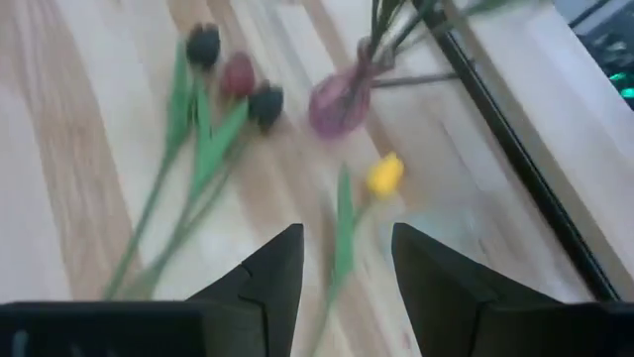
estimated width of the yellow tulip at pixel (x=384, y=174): 4.6 cm
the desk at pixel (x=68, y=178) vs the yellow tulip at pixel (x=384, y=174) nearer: the desk
